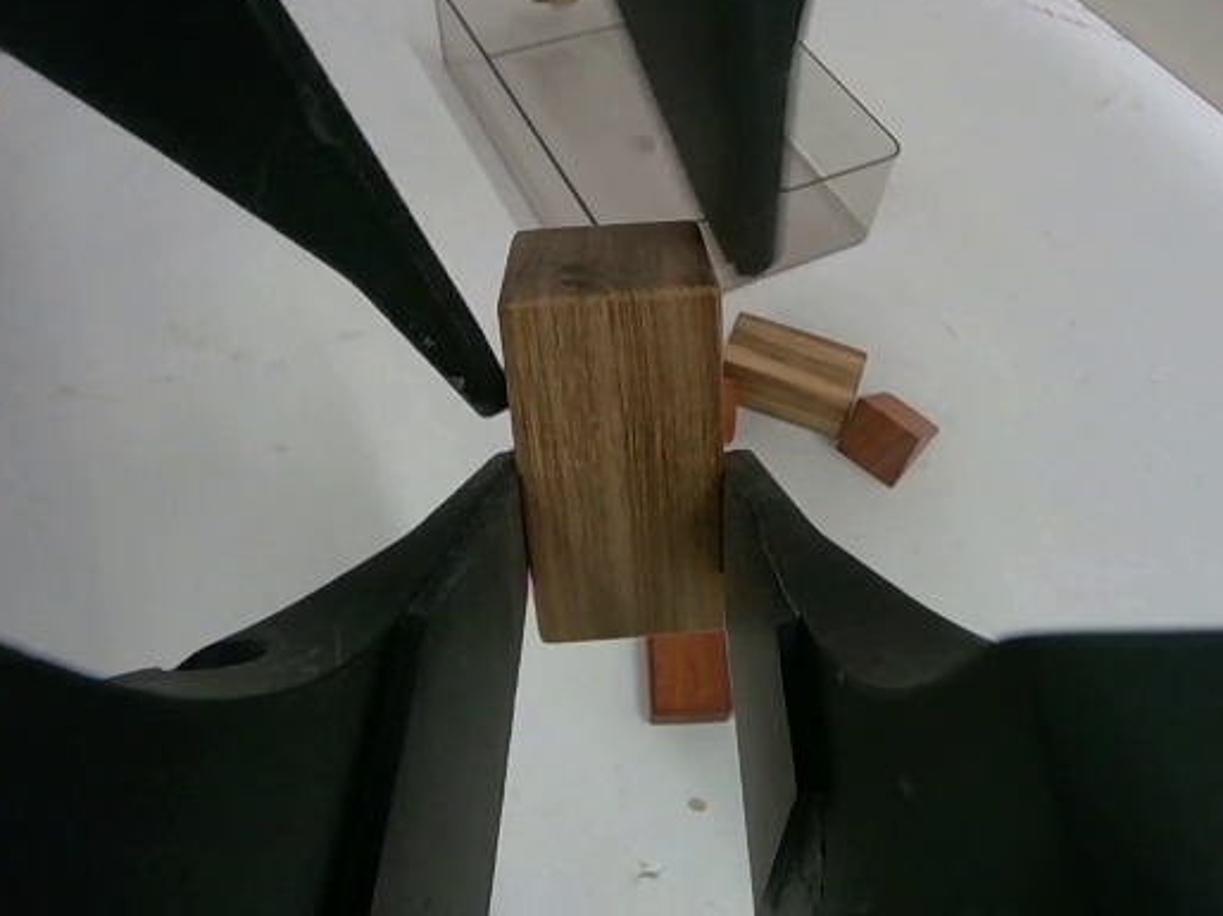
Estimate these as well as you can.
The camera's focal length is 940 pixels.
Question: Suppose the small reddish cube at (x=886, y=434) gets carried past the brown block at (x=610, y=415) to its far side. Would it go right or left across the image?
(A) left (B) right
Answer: A

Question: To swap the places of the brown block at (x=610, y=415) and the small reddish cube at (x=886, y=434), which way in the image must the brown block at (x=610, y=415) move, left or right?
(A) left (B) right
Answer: B

